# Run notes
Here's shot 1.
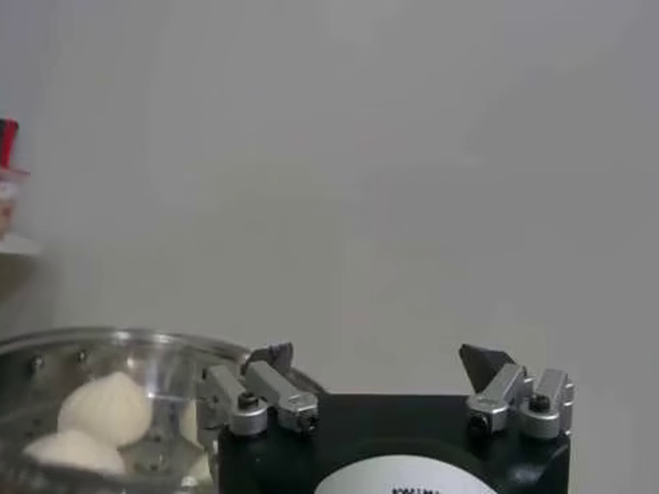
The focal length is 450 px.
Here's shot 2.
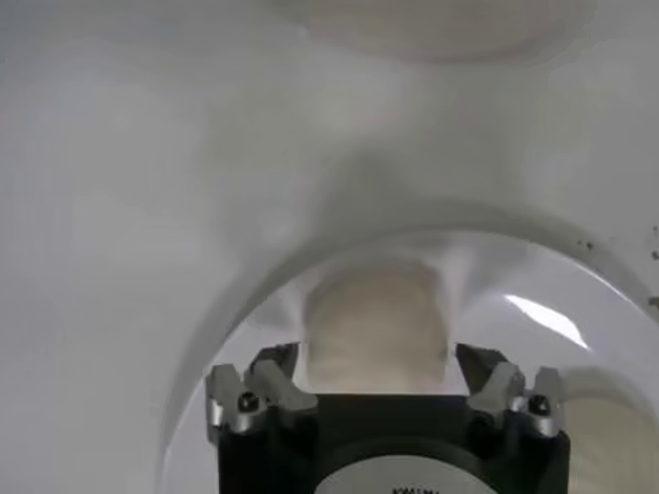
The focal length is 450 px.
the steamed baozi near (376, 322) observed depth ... 0.250 meters.
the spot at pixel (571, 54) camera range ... 0.281 meters.
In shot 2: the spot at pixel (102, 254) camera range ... 0.270 meters.
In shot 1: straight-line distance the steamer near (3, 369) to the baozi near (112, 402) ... 0.089 meters.
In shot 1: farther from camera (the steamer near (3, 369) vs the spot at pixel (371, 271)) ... The spot at pixel (371, 271).
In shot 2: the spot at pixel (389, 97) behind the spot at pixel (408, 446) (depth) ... 0.144 meters.
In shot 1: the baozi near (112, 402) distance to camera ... 0.398 meters.
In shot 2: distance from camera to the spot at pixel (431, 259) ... 0.254 meters.
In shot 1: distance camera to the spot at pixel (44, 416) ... 0.413 meters.
